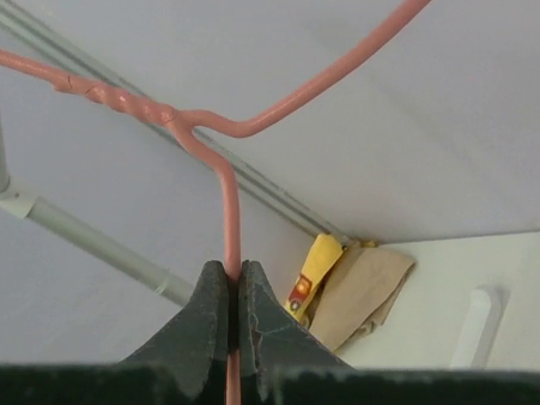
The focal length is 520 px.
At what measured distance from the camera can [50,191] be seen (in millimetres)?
743

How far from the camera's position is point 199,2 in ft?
1.800

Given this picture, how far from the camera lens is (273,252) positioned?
90.5 centimetres

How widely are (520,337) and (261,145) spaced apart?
430 mm

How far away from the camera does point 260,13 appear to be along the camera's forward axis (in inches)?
20.66

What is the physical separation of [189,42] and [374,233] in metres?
0.447

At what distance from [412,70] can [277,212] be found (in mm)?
445

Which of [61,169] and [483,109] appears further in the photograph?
[61,169]

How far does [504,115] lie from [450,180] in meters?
0.144

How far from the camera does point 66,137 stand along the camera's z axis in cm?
76.2

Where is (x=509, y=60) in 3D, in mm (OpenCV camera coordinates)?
(202, -120, 451)

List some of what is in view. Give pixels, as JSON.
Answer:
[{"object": "pink wire hanger", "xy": [230, 210]}]

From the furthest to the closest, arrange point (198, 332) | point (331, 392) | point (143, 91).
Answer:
point (143, 91) → point (198, 332) → point (331, 392)

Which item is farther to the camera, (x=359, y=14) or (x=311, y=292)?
(x=311, y=292)

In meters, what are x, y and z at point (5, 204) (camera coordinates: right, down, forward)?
(-0.211, 0.001, 0.400)

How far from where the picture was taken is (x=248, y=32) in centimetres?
55.9

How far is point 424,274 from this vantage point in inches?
30.32

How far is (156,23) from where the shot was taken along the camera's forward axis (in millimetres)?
620
